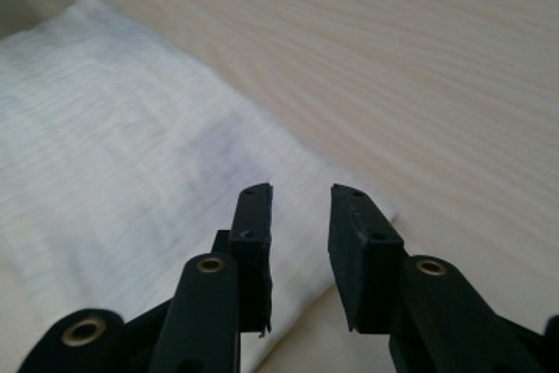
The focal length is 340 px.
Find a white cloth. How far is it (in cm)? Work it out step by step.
Pixel: (103, 143)
Endpoints: (34, 307), (212, 71)
Size in pixels = √((212 − 34)² + (307 − 71)²) = 296 px
True size ≈ 16.3 cm
Depth = focal length × true size ÷ size in pixels = 340 × 16.3 ÷ 296 = 18.7 cm
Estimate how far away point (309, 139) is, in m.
0.187
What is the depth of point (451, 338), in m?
0.050
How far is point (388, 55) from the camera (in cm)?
22.4
